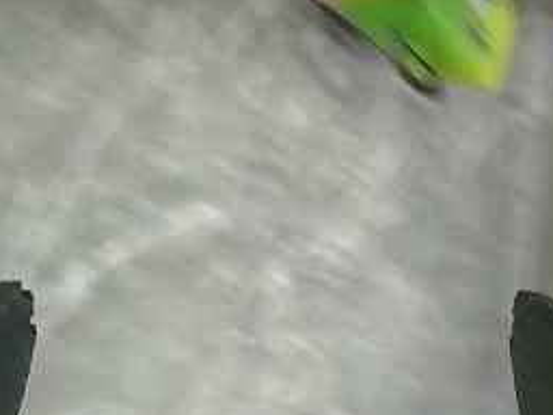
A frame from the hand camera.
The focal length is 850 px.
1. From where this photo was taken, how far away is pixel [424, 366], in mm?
629 mm
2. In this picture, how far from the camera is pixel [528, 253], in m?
0.770 m
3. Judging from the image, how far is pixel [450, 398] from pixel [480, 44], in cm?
34.6 cm
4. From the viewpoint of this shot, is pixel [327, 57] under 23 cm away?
no
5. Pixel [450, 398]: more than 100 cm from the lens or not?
no
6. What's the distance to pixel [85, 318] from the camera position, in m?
0.353 m
